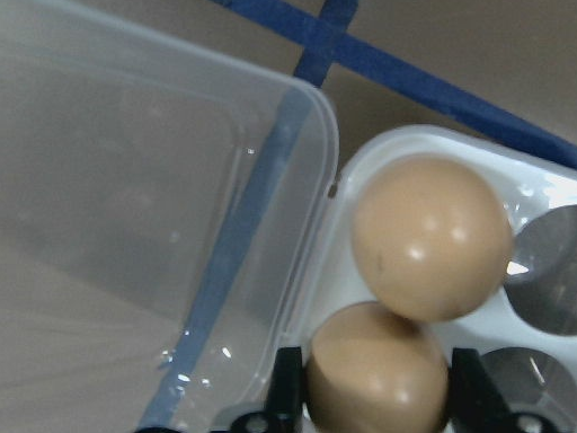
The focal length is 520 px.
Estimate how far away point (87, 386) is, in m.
0.195
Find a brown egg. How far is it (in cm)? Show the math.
Position in the image: (375, 370)
Edges: (308, 386), (447, 386)
Size in pixels = 447 - 308 = 139 px
Physical size ~ 3.6 cm
Distance = focal length * physical size / size in pixels = 520 * 3.6 / 139 = 13.5 cm
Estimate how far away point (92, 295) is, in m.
0.188
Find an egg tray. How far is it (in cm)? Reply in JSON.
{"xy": [568, 364], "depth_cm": 15.5}
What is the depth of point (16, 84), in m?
0.174
